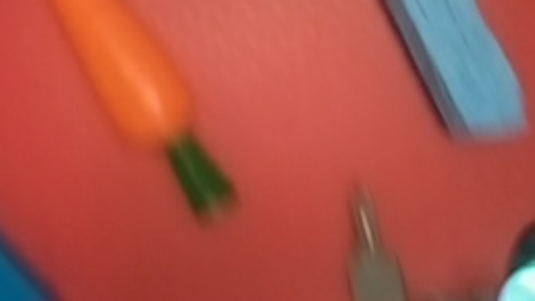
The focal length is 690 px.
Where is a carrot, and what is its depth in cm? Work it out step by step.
Pixel: (113, 50)
Edges: (92, 80), (158, 41)
Span in pixels = sqrt((158 - 92)^2 + (80 - 41)^2) = 77 px
Physical span: about 2.8 cm
Distance = focal length * physical span / span in pixels = 690 * 2.8 / 77 = 25.1 cm
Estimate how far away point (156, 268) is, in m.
0.26
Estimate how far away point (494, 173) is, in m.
0.27
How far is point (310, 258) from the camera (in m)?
0.26
